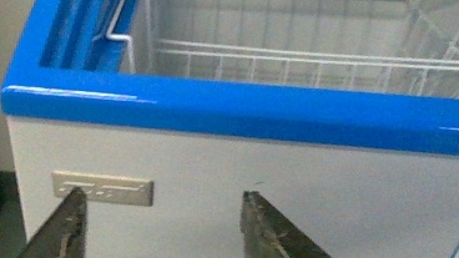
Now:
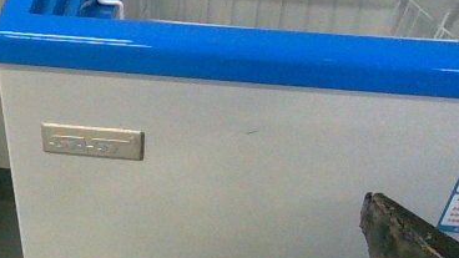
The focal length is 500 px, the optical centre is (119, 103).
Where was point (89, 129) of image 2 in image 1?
[98, 176]
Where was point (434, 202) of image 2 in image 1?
[442, 249]
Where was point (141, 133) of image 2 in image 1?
[150, 182]
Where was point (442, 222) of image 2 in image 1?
out of view
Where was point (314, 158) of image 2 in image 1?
[321, 208]
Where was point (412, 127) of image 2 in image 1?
[419, 181]
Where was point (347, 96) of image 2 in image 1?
[354, 152]
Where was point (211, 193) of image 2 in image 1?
[218, 237]
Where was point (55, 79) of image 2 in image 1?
[64, 130]
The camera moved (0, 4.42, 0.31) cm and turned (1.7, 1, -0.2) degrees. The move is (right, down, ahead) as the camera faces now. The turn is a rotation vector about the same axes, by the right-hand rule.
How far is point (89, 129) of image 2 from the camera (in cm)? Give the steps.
Match in image 1: (98, 176)
Lens distortion: small
With the camera's turn undone = (98, 176) rotated by (-1.7, -1, 0.2) degrees = (89, 191)
Disparity in y = 191 - 129 = 62 px
Pixels from centre = 191 - 103 = 88 px
Depth = (focal length * move down - pixels from centre * move ahead) / disparity = (500 * 4.42 - 88 * 0.31) / 62 = (2210 - 27.28) / 62 = 2182.72 / 62 = 35.2 cm
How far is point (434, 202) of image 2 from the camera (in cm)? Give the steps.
Match in image 1: (442, 249)
Lens distortion: small
With the camera's turn undone = (442, 249) rotated by (-1.7, -1, 0.2) degrees = (432, 265)
Disparity in y = 265 - 202 = 63 px
Pixels from centre = 265 - 103 = 162 px
Depth = (focal length * move down - pixels from centre * move ahead) / disparity = (500 * 4.42 - 162 * 0.31) / 63 = (2210 - 50.22) / 63 = 2159.78 / 63 = 34.3 cm
